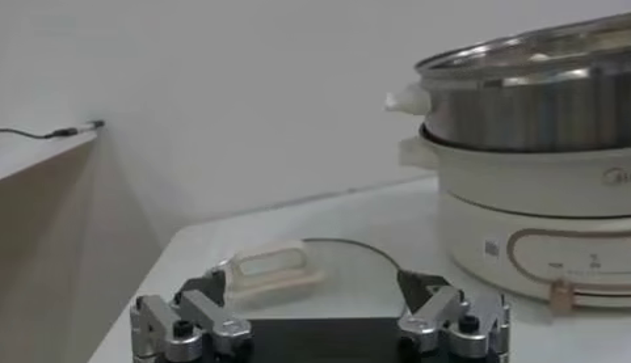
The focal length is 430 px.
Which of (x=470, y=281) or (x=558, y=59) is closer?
(x=558, y=59)

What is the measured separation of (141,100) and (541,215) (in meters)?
0.630

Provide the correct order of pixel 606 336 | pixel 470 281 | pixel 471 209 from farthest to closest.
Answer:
pixel 470 281, pixel 471 209, pixel 606 336

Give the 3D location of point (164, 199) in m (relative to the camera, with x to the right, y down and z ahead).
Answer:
(-0.279, 0.034, 0.780)

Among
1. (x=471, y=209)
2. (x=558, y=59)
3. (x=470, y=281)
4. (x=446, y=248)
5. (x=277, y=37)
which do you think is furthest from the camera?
(x=277, y=37)

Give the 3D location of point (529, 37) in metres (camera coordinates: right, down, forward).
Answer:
(0.264, -0.179, 0.544)

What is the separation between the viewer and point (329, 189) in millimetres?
777

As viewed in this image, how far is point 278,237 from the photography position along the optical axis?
657 mm

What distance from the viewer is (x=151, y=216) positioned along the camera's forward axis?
790 millimetres

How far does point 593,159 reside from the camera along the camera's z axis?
331 millimetres

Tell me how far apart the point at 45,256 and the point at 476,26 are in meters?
0.887

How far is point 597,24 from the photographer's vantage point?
20.51 inches

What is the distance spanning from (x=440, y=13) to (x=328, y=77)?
7.93 inches

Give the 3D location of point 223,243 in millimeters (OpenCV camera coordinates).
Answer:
(-146, 97, 675)

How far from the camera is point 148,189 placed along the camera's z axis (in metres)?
0.774

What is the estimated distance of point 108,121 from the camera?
0.737 metres

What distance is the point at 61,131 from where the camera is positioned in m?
0.681

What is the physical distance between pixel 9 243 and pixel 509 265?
87.2 cm

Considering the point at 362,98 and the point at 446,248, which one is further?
the point at 362,98

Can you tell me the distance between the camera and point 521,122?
351 mm

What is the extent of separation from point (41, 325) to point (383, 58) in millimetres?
856

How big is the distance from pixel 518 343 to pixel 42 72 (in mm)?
797

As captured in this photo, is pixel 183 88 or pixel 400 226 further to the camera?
pixel 183 88
